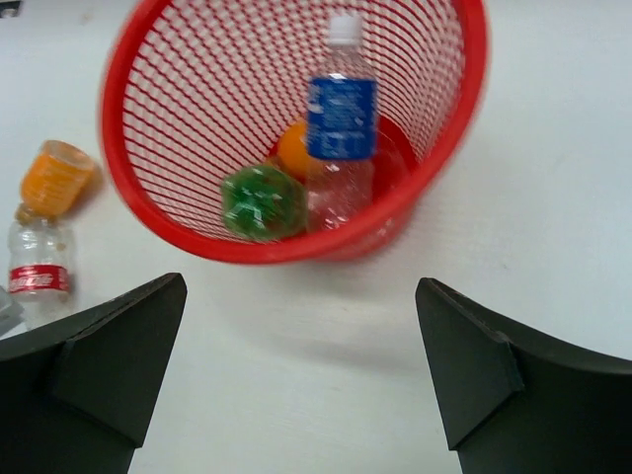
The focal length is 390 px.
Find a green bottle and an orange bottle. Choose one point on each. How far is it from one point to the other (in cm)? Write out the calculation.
Green bottle: at (264, 201), depth: about 30.5 cm
Orange bottle: at (60, 172), depth: about 47.7 cm
Gap in the image plane: about 28.3 cm
Depth gap = 47.7 - 30.5 = 17.2 cm
Total distance = sqrt(gap in the image plane^2 + depth gap^2) = sqrt(28.3^2 + 17.2^2) = 33.1 cm
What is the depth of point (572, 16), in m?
0.423
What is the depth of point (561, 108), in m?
0.403
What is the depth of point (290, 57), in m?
0.383
